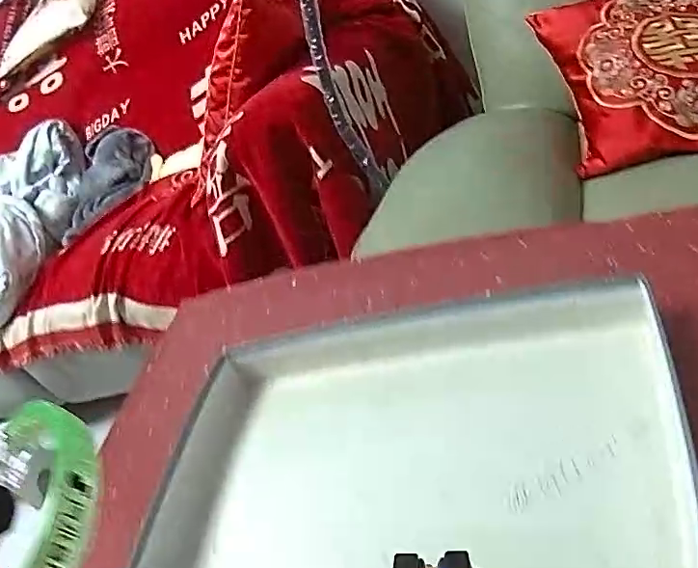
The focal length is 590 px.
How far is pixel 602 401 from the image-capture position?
29.2 centimetres

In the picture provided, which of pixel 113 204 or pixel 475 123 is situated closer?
pixel 475 123

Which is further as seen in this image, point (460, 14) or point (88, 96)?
point (88, 96)

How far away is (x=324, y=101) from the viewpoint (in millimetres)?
855

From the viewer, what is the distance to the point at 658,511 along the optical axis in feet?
0.744

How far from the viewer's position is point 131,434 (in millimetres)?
457

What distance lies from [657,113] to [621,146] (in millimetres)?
65

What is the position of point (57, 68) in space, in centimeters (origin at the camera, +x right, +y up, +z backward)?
(-86.3, 67.9, -153.8)

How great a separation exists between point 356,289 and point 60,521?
358 mm

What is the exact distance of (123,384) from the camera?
1288mm

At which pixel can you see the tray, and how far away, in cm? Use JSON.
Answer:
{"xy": [209, 527], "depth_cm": 33.5}

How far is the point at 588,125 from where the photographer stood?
0.736 m

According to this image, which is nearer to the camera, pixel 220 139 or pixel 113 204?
pixel 220 139

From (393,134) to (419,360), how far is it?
0.799 m

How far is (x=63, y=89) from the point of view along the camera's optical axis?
1.554 meters

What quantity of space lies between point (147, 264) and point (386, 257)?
0.673 metres

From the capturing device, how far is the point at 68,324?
1143mm

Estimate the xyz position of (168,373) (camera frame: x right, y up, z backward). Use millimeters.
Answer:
(-161, -73, -507)
